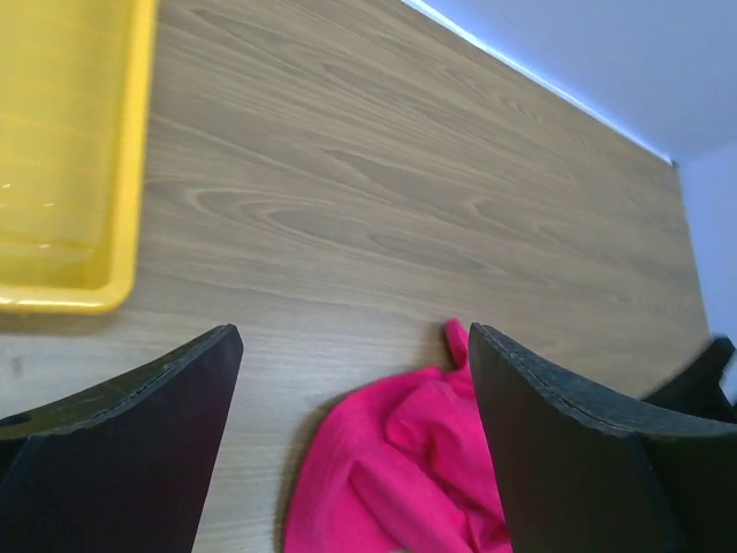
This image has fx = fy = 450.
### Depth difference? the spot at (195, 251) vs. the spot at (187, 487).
8.6 inches

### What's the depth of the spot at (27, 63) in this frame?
11.6 inches

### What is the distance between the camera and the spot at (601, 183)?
26.7 inches

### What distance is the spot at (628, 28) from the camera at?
22.9 inches

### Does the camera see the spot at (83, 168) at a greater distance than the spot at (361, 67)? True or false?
False

